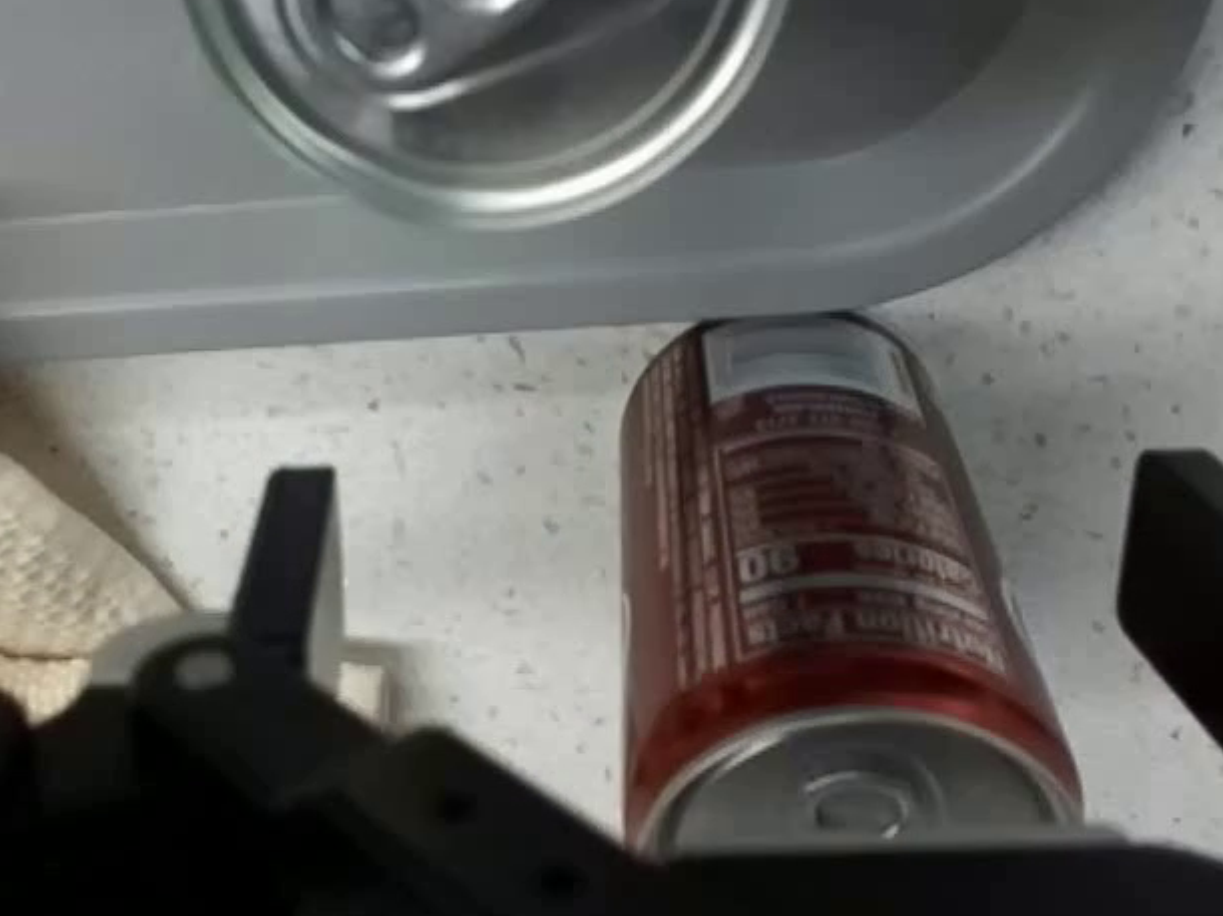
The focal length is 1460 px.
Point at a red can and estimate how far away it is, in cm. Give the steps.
Pixel: (814, 572)
Opposite edges: (622, 588), (999, 573)
Apparent span = √((999 - 622)² + (588 - 573)²) = 377 px
Real span ≈ 5.2 cm
Distance = focal length · real span / apparent span = 1460 · 5.2 / 377 = 20.1 cm
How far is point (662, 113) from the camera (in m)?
0.159
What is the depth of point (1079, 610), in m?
0.284
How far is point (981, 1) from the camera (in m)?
0.225
